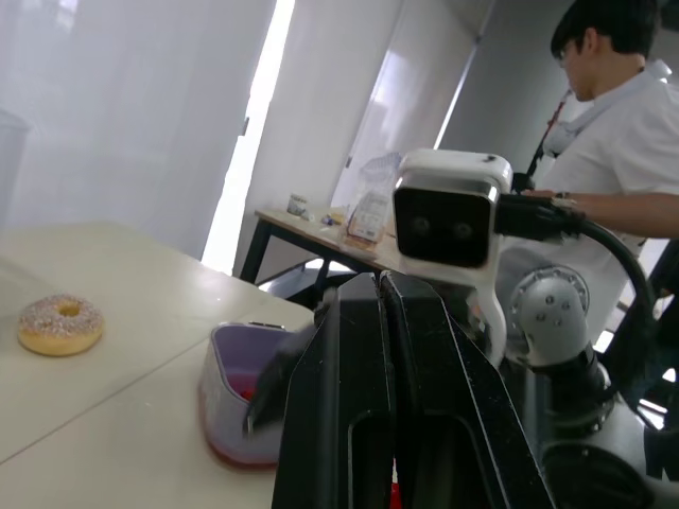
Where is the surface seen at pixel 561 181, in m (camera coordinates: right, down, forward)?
(0.496, -0.162, 0.931)

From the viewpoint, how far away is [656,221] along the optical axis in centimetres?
81.8

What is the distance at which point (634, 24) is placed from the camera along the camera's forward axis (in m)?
0.89

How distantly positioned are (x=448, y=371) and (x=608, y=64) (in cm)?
112.7

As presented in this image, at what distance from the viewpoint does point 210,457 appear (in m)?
0.36

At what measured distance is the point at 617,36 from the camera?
0.90 m

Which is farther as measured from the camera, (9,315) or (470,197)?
(9,315)

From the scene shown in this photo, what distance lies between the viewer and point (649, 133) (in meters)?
0.85

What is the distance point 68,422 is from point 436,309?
393mm

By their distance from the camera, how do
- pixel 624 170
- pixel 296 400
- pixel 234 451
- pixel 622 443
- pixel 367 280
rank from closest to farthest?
pixel 296 400 → pixel 367 280 → pixel 622 443 → pixel 234 451 → pixel 624 170

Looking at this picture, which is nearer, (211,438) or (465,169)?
(465,169)

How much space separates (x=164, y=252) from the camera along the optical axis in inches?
30.70

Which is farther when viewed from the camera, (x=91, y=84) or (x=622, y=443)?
(x=91, y=84)

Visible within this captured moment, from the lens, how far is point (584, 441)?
279 mm

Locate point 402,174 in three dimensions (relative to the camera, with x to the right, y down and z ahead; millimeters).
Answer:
(24, -31, 166)

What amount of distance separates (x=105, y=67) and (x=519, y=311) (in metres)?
0.92

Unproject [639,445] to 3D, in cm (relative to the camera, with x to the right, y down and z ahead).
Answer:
(20.1, 13.0, 27.8)

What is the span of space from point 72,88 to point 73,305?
0.56 metres

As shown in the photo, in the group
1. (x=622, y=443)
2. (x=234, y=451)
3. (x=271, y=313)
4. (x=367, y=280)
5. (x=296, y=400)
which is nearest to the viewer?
(x=296, y=400)

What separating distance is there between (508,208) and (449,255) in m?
0.03

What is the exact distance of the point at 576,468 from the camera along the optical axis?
0.900 ft

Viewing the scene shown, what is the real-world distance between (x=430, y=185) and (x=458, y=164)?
0.01 m

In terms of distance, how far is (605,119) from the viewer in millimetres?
903
